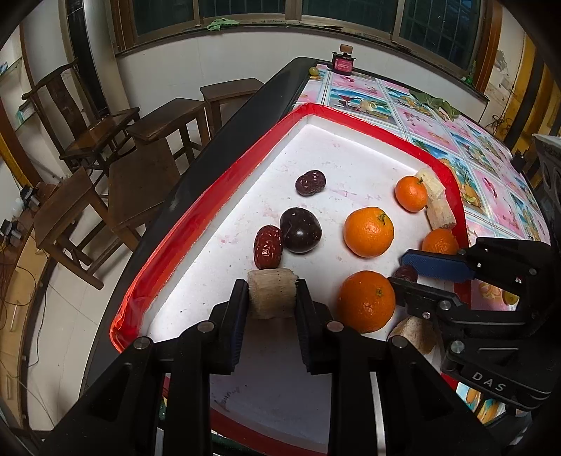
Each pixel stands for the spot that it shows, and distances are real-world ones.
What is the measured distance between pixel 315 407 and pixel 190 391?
0.09 metres

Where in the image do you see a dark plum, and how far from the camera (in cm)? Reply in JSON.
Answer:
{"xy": [301, 230], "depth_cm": 13.2}

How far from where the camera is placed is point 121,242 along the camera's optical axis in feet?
2.96

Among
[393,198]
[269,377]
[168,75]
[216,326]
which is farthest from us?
[168,75]

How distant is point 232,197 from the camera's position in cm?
16.4

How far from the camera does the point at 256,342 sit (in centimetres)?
11.5

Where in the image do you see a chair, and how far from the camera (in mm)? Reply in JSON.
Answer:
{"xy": [105, 133], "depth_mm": 856}

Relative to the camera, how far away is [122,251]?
964 millimetres

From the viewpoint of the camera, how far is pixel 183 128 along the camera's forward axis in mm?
1129

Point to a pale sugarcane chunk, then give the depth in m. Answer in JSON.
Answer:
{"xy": [272, 298], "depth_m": 0.107}

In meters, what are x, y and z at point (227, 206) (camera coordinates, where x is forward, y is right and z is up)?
(0.160, -0.032, 0.017)

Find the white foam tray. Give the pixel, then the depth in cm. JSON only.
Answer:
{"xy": [196, 218], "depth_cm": 13.4}

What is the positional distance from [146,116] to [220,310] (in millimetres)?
1178

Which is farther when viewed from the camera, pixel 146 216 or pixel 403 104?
pixel 146 216

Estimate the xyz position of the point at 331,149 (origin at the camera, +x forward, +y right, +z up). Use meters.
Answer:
(0.221, 0.068, 0.089)

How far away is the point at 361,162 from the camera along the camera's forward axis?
21.2 cm

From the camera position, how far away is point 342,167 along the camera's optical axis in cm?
20.5

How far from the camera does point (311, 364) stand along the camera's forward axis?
0.06 meters

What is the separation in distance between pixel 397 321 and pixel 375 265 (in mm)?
45

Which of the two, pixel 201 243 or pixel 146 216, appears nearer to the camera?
pixel 201 243

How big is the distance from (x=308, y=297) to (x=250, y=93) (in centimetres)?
122.7
